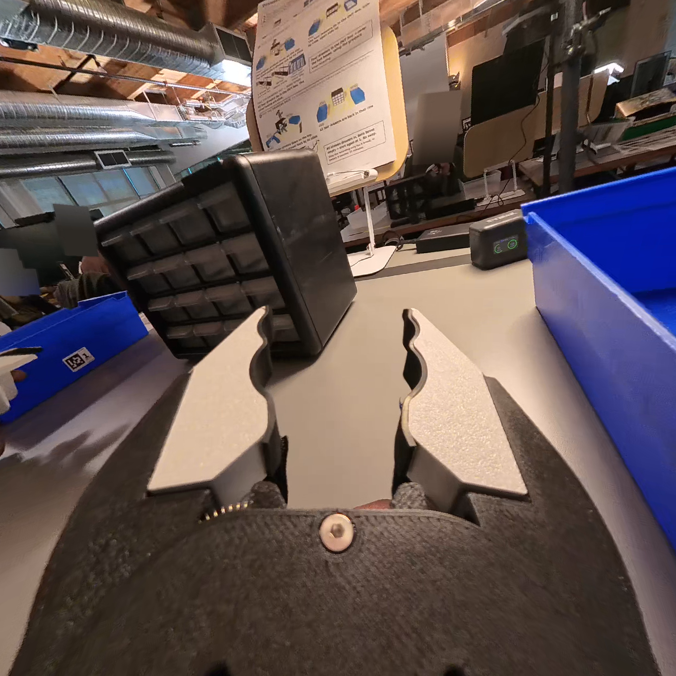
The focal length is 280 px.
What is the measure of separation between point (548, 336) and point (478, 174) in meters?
1.635

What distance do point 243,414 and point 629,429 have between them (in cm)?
17.8

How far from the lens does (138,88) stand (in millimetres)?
4562

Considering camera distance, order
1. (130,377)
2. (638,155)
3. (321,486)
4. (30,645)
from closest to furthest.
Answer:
(30,645), (321,486), (130,377), (638,155)

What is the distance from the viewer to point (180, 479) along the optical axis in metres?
0.062

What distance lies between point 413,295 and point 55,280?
19.883 feet

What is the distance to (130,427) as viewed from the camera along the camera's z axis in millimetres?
335

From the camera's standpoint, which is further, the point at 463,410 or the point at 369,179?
the point at 369,179

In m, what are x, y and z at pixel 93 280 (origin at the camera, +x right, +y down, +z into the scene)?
(-1.623, -0.385, 1.885)

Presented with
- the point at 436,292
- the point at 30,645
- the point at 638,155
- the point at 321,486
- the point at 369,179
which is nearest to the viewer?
the point at 30,645

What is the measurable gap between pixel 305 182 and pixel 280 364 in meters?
0.217

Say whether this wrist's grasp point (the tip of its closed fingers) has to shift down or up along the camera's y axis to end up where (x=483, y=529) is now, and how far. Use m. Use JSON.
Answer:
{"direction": "down", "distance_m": 0.052}

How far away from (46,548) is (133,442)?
0.896ft

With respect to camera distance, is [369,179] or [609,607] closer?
[609,607]

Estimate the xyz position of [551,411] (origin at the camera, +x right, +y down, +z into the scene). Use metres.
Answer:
(0.145, 0.050, 0.193)

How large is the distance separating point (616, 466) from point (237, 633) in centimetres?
20.4

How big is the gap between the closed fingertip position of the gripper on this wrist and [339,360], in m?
0.176

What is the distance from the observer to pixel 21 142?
402.4 cm

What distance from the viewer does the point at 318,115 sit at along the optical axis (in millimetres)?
547

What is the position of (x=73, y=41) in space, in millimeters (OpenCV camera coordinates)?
(-2153, -2417, 2311)

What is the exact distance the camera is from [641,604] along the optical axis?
4.42 inches

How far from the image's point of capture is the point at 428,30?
4.906 metres

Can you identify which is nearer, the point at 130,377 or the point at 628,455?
the point at 628,455

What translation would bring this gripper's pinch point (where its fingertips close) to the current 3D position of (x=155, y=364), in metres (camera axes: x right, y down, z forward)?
(-0.310, 0.059, 0.330)

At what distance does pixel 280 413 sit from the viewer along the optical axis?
0.906ft

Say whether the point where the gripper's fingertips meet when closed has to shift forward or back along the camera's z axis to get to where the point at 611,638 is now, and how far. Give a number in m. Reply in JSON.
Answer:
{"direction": "back", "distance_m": 0.110}

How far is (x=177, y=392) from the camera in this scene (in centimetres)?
8.3
